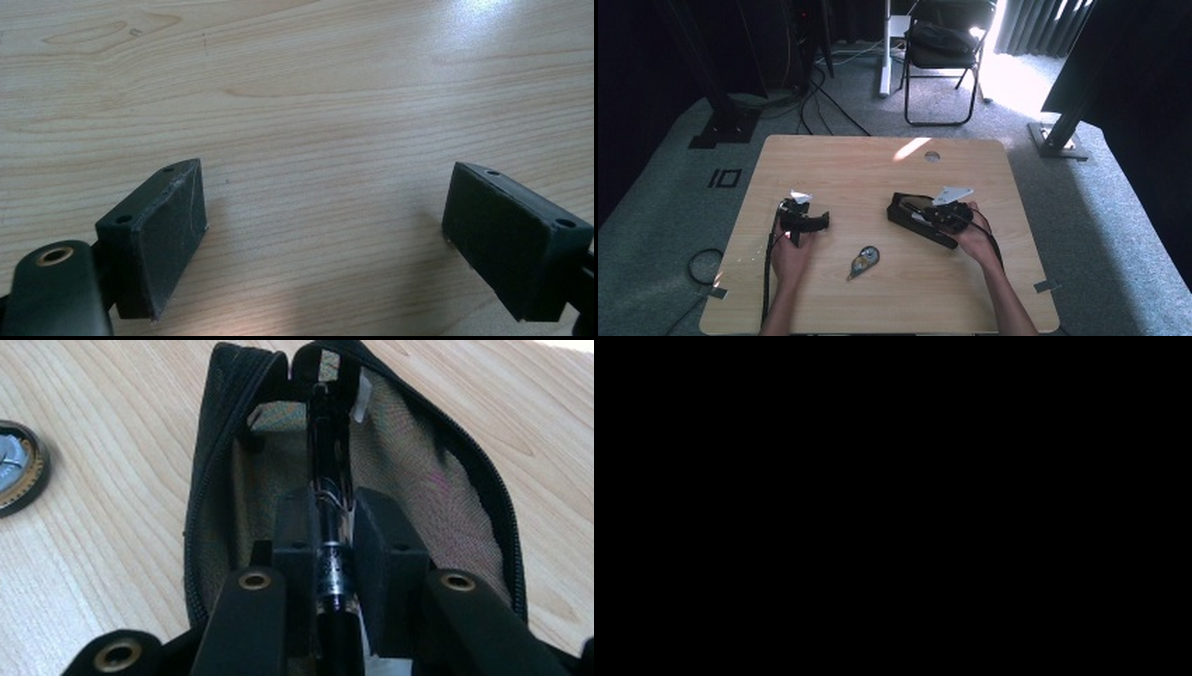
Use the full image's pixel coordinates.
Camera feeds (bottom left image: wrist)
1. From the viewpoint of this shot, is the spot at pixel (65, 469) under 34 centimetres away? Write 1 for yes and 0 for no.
1
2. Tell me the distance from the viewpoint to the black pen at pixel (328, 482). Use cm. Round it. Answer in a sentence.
The black pen at pixel (328, 482) sits about 13 centimetres away.
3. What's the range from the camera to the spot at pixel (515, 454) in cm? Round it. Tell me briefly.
About 22 centimetres from the camera.
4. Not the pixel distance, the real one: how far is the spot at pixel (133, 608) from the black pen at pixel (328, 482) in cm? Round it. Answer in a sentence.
I get 10 centimetres.
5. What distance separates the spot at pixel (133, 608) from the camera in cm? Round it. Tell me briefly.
Roughly 16 centimetres from the viewpoint.
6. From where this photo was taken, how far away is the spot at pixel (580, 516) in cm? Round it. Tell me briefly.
Depth: 20 centimetres.
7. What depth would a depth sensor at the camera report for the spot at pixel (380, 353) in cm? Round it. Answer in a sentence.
That's 25 centimetres.
